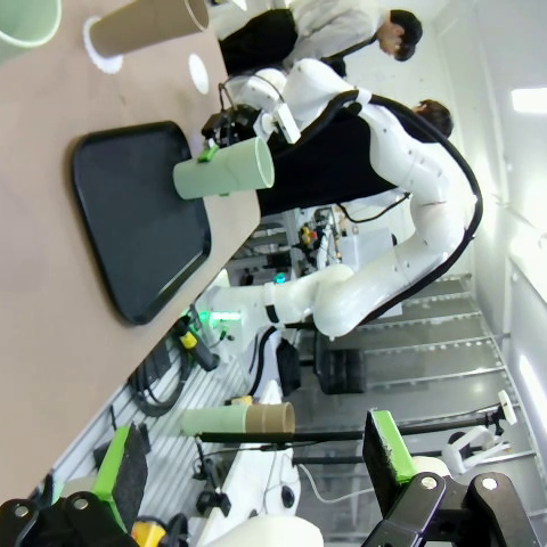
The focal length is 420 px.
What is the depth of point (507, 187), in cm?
335.0
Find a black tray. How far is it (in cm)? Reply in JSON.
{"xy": [148, 234], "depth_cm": 61.3}
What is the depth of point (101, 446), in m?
0.649
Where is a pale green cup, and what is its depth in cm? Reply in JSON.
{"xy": [243, 165], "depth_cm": 64.2}
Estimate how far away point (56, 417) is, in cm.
39.5
